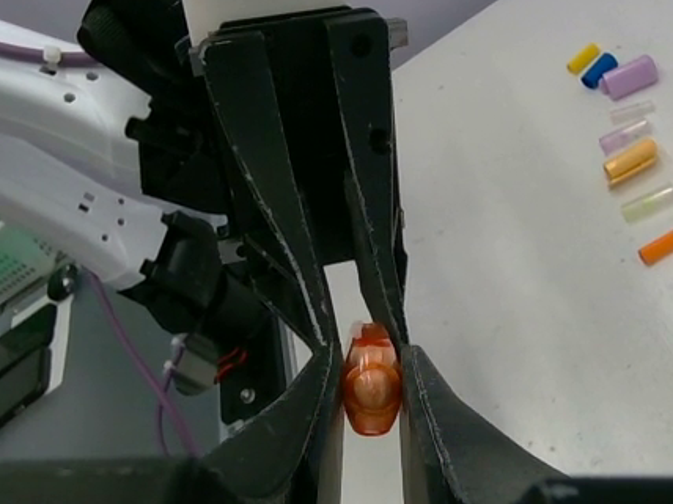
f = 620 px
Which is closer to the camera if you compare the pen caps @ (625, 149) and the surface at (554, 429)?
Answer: the surface at (554, 429)
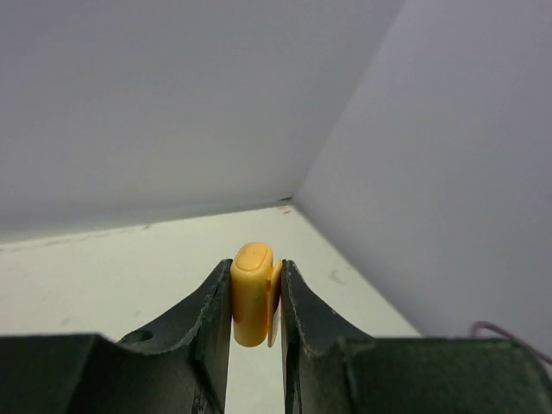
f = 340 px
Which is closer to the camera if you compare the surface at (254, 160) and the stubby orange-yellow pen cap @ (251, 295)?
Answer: the stubby orange-yellow pen cap @ (251, 295)
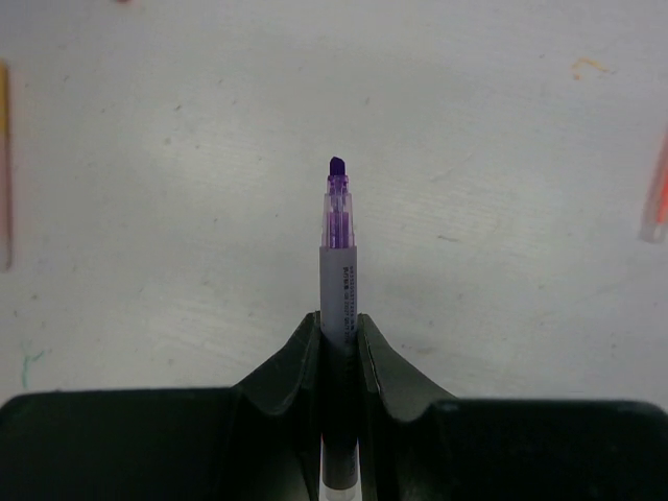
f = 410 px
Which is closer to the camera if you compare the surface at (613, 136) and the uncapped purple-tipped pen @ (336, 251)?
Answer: the uncapped purple-tipped pen @ (336, 251)
